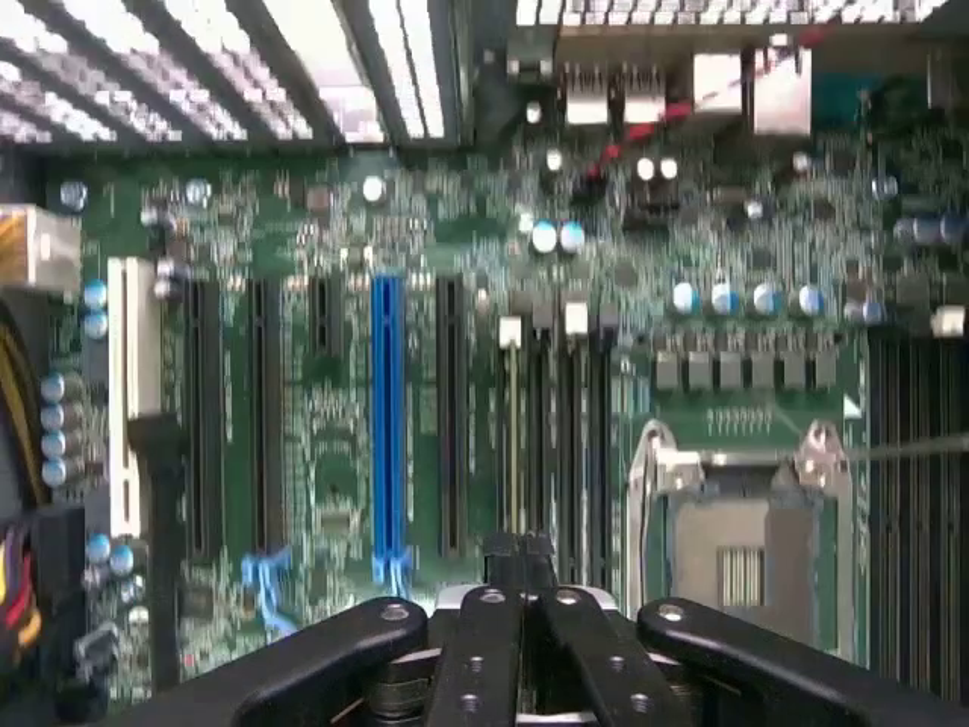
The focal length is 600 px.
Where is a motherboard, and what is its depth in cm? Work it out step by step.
Position in the image: (426, 355)
Edges: (49, 430), (866, 384)
Apparent size = √((866 − 49)² + (430 − 384)²) = 818 px
Real size ≈ 27.2 cm
Distance = focal length × real size ÷ apparent size = 600 × 27.2 ÷ 818 = 20.0 cm
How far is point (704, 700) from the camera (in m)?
0.10
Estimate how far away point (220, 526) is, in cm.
19.8
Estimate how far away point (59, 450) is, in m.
0.19
